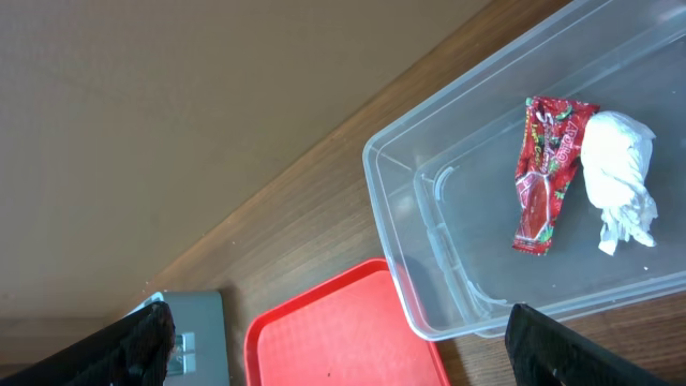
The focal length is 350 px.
In the real scene, the wrapper at (547, 171) and pixel (600, 32) are separated by 11.6 cm, point to point.
Taking depth into account, pixel (245, 267) and pixel (316, 269) are 16.6 cm apart.
In this photo, of the wrapper at (547, 171) and pixel (316, 269), the more distant one is pixel (316, 269).
